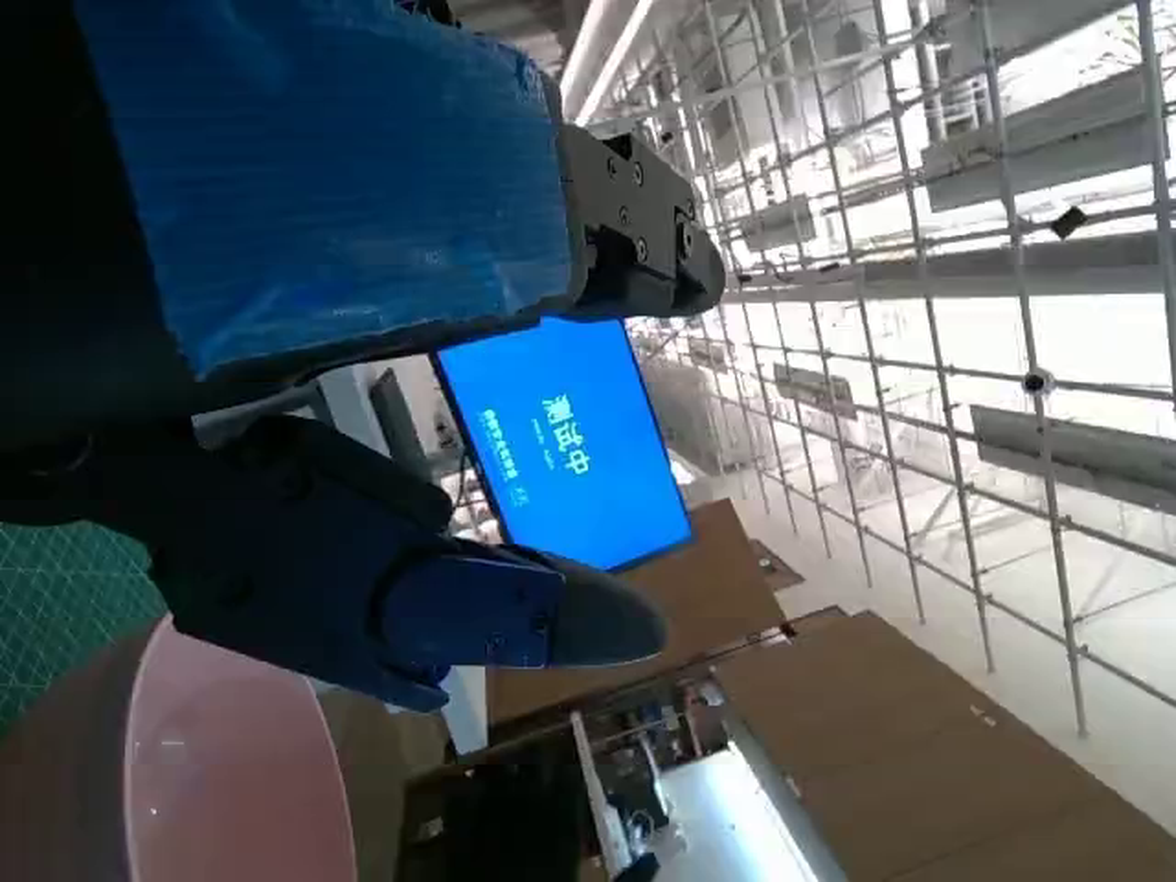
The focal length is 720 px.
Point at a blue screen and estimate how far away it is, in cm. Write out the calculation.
Location: (561, 441)
Edge pixels: (480, 477), (653, 415)
Apparent size = sqrt((653 - 480)^2 + (477 - 415)^2) = 184 px
Actual size ≈ 33.3 cm
Depth = focal length * actual size / apparent size = 720 * 33.3 / 184 = 130.3 cm
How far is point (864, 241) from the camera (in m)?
3.666
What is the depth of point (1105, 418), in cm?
259.9
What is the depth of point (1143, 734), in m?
2.522
